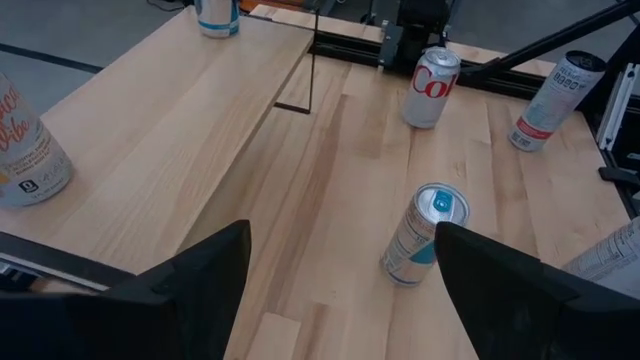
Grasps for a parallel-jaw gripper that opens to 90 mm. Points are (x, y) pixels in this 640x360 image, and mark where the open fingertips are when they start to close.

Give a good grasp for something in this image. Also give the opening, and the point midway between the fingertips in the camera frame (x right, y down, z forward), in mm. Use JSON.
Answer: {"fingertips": [[398, 202], [465, 243]], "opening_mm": 73, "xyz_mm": [106, 39, 317]}

